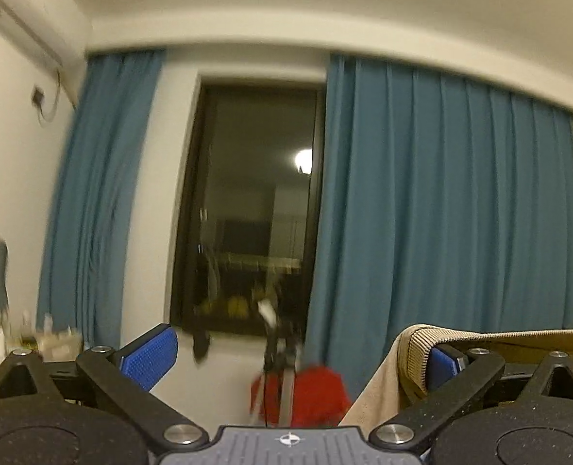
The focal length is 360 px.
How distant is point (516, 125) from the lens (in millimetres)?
1755

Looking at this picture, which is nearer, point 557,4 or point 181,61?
point 557,4

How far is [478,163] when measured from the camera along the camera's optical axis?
1.733 metres

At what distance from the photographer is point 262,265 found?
1.902 meters

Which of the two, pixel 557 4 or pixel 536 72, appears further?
pixel 536 72

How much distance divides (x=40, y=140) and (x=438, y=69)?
216.4cm

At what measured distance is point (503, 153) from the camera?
1736mm

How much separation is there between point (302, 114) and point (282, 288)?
966 millimetres

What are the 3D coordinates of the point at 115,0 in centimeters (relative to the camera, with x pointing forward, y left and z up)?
(152.2, 93.0, 126.9)

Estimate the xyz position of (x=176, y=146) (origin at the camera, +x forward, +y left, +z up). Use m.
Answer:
(1.858, 0.591, 0.461)

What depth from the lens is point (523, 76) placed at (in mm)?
1669

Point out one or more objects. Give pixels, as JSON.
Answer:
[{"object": "beige ribbed-hem garment", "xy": [530, 340]}, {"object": "dark window", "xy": [248, 205]}]

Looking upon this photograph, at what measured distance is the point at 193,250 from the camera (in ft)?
6.283

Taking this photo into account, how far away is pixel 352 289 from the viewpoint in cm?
164.8

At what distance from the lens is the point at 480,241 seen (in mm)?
1701

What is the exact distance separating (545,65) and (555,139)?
472 millimetres

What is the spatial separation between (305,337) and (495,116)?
1601mm
